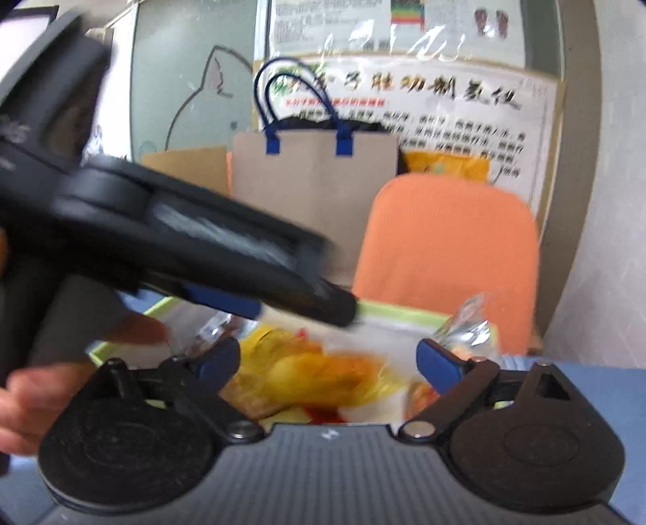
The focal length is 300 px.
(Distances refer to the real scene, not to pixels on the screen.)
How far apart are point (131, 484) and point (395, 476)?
46 millimetres

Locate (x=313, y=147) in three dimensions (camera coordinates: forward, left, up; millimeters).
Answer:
(663, 46, 288)

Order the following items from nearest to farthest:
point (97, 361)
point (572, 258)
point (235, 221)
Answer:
point (235, 221)
point (97, 361)
point (572, 258)

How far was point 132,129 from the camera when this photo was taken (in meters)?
1.17

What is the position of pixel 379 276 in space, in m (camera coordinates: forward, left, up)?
(0.581, -0.090, -0.011)

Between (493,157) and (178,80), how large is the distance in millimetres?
1253

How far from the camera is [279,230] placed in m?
0.08

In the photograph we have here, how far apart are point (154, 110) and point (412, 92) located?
1.14 metres

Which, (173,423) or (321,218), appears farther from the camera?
(321,218)

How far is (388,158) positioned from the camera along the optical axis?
25.21 inches

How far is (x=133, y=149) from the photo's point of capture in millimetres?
1219

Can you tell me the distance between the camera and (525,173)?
714 mm

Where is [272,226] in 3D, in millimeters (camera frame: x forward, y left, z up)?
(78, 16, 11)

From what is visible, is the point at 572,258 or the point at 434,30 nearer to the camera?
the point at 434,30

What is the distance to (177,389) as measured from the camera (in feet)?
0.22

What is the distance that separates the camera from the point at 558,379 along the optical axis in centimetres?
6.8

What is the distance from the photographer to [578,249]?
2.305 feet

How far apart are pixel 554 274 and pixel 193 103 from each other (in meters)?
1.49

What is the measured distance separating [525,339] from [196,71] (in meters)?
1.41

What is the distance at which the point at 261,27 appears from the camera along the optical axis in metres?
0.75

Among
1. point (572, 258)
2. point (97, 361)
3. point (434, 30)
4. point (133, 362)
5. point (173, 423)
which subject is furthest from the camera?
point (572, 258)

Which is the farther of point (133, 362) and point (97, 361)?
point (133, 362)

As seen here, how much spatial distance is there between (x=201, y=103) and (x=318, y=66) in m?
0.53
